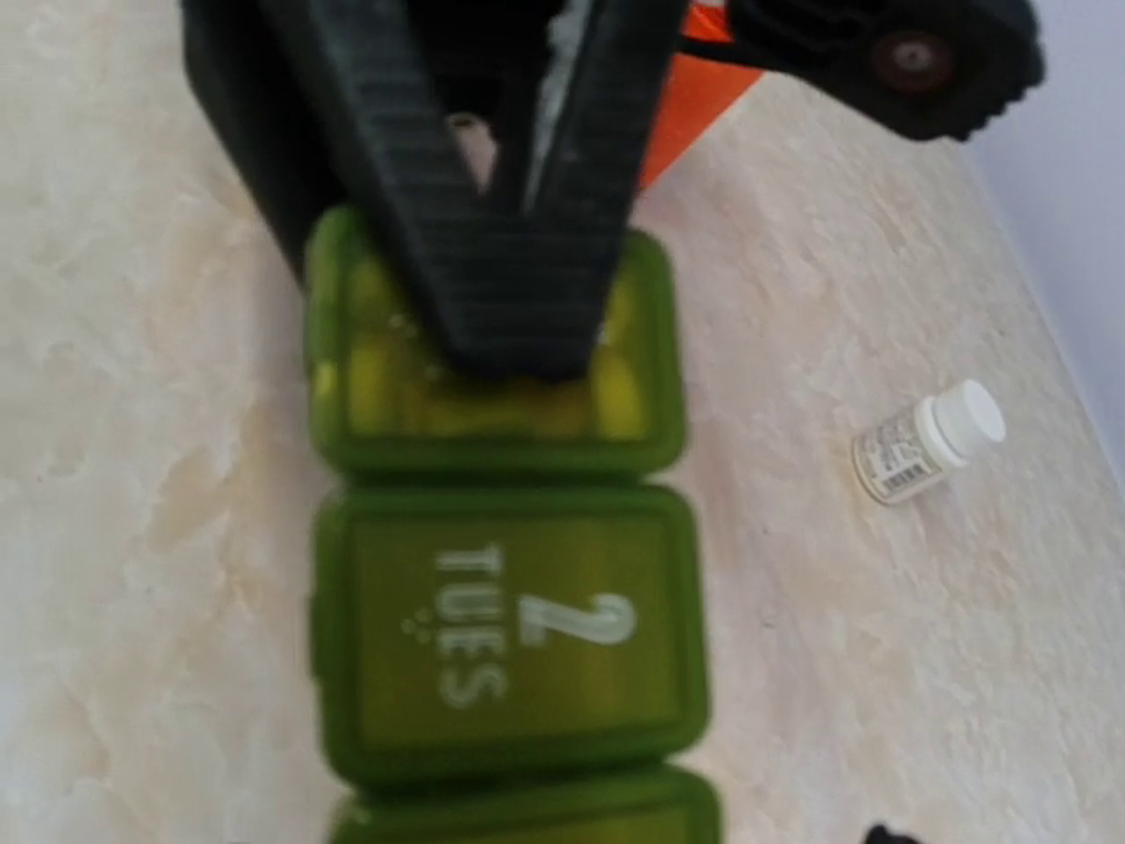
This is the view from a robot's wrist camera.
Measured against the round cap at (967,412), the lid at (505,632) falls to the left in the image.
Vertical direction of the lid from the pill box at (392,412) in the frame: down
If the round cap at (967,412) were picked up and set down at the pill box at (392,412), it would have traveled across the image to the left.
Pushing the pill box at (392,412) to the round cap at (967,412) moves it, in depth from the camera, farther
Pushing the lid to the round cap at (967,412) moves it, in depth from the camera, farther
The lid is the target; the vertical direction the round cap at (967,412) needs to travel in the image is down.
